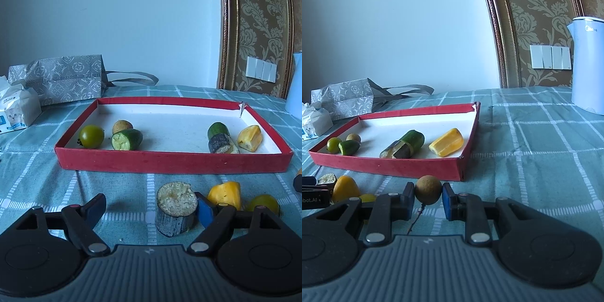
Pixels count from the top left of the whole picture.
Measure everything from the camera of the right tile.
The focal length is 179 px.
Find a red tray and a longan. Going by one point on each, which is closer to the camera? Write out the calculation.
Red tray: pixel (396, 166), depth ≈ 22.9 cm
Longan: pixel (428, 189), depth ≈ 12.4 cm
Depths: 12.4 < 22.9
Closer to the camera: longan
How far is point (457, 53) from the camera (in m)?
0.67
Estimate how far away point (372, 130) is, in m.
0.42
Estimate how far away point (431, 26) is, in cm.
63.3
